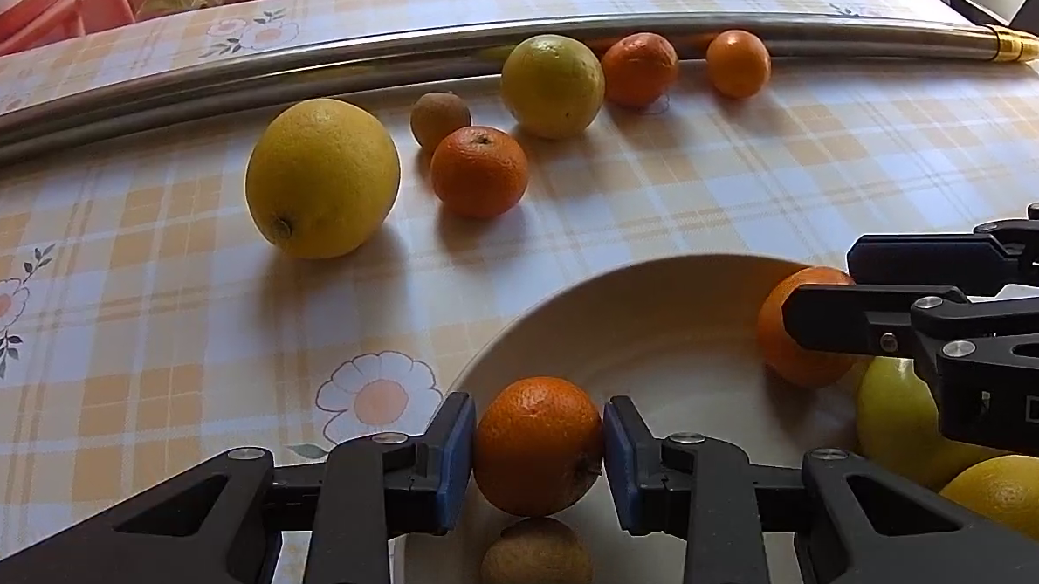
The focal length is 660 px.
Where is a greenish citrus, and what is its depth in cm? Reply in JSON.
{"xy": [553, 85], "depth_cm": 27.2}
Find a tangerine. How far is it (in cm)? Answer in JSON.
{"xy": [478, 173], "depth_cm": 24.3}
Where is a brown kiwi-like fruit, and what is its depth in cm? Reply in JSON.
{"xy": [442, 120], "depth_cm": 27.2}
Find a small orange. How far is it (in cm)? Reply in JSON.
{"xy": [539, 445], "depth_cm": 13.5}
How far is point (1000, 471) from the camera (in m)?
0.132
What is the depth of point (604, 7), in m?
0.411
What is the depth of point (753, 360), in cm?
21.1
